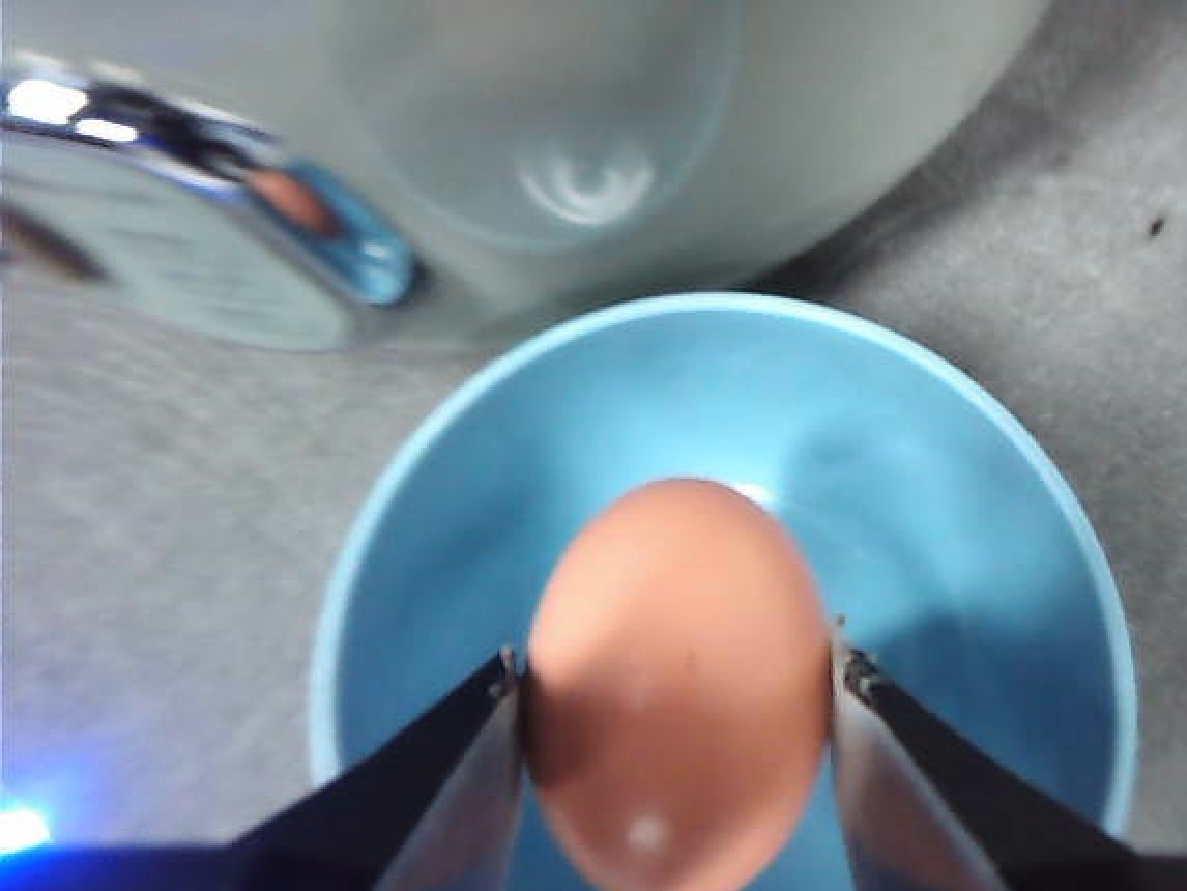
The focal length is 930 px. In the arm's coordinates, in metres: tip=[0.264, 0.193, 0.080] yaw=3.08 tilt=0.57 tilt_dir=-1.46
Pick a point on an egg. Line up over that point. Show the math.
Egg: pixel (676, 695)
Going straight down, the gripper lands at: (687, 718)
Offset right in the picture: about 0.000 m
Offset up in the picture: about 0.003 m
Picture right, in the arm's axes = (cos(yaw), sin(yaw)) = (cos(3.08), sin(3.08)) = (-0.998, 0.062)
Picture up, in the arm's axes = (-sin(yaw), cos(yaw)) = (-0.062, -0.998)
Move = offset right * picture right + offset up * picture up = 0.000 * (-0.998, 0.062) + 0.003 * (-0.062, -0.998) = (0.000, -0.003) m
New position = tip + move = (0.264, 0.193) + (0.000, -0.003) = (0.264, 0.190) m
Distance to move = sqrt(0.000^2 + (-0.003)^2) = 0.003 m
Already lined up (within 0.02 m)? 0.003 < 0.02, so yes
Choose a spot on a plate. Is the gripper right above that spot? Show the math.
Plate: pixel (976, 539)
Going straight down, the gripper lands at: (687, 718)
Offset right in the picture: about 0.045 m
Offset up in the picture: about 0.029 m
Picture right, in the arm's axes = (cos(yaw), sin(yaw)) = (cos(3.08), sin(3.08)) = (-0.998, 0.062)
Picture up, in the arm's axes = (-sin(yaw), cos(yaw)) = (-0.062, -0.998)
Move = offset right * picture right + offset up * picture up = 0.045 * (-0.998, 0.062) + 0.029 * (-0.062, -0.998) = (-0.047, -0.026) m
New position = tip + move = (0.264, 0.193) + (-0.047, -0.026) = (0.217, 0.167) m
Distance to move = sqrt((-0.047)^2 + (-0.026)^2) = 0.054 m
Lined up (within 0.02 m)? 0.054 >= 0.02, so no
